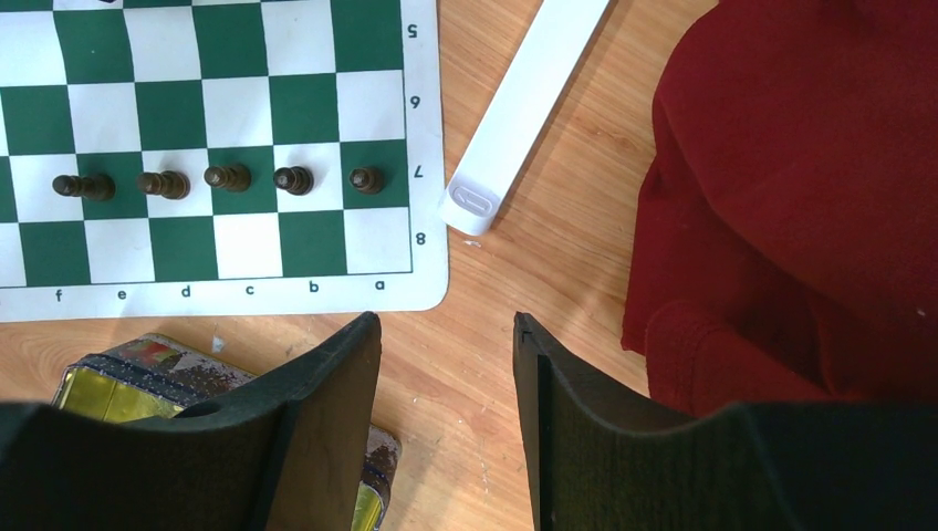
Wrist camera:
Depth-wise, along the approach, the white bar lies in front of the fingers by 13.3 cm.
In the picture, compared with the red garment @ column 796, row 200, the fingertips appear lower.
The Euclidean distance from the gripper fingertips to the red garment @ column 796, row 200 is 11.7 cm.
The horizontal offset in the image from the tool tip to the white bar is 3.3 cm to the right.
